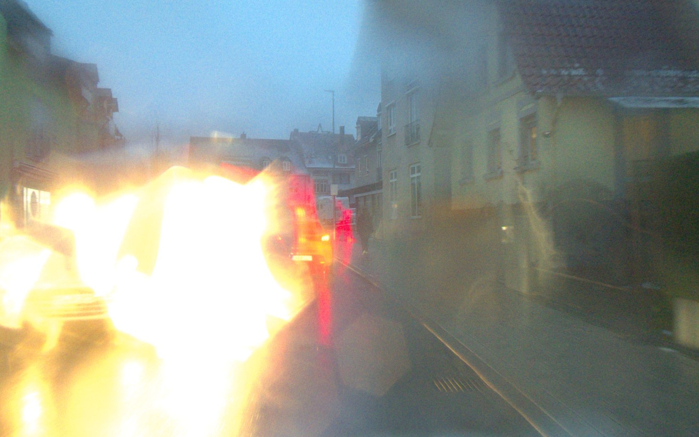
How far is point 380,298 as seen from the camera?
11.8m

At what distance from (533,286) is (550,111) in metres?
4.66

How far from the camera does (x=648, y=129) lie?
14825 millimetres

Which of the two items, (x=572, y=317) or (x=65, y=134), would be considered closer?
(x=572, y=317)

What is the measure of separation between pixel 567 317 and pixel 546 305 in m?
1.06

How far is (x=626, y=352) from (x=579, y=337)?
1000 mm

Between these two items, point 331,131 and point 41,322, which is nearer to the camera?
point 41,322

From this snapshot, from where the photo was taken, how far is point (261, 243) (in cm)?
1564

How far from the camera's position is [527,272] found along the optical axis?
464 inches

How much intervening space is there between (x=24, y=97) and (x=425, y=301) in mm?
20038

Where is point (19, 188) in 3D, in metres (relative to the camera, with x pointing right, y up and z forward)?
(-12.41, 1.08, 24.09)

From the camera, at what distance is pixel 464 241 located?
1762 centimetres

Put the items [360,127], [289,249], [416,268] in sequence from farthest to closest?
[360,127] → [416,268] → [289,249]

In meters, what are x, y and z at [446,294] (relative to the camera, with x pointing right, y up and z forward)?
(1.78, -1.32, 11.75)

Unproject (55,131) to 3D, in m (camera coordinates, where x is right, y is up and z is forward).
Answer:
(-13.62, 3.86, 29.58)

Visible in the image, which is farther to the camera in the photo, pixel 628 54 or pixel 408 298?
pixel 628 54

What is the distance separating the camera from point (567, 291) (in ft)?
33.1

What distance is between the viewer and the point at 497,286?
12.7m

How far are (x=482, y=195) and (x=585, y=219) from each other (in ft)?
21.3

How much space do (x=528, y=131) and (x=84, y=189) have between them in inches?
995

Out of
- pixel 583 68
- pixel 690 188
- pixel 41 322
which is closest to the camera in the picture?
pixel 690 188

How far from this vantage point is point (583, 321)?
877cm

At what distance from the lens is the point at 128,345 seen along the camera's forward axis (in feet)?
27.5
